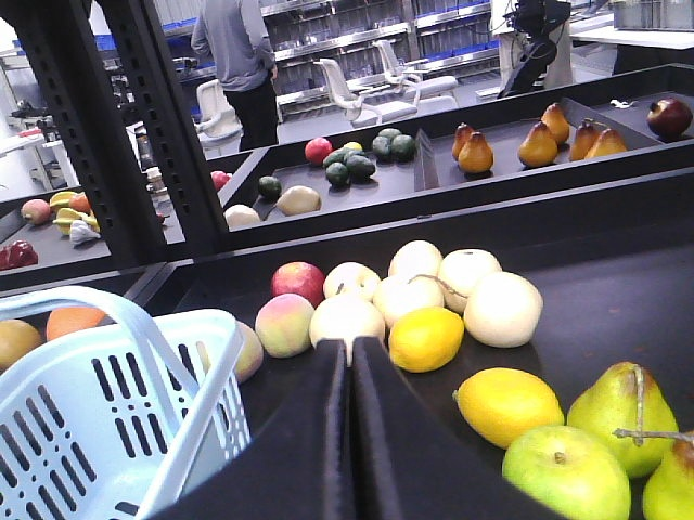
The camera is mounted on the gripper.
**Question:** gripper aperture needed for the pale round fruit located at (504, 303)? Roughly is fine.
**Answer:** around 0.07 meters

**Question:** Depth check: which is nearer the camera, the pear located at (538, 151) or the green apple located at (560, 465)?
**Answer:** the green apple

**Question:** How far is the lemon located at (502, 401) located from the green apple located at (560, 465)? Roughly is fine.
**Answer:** around 0.09 meters

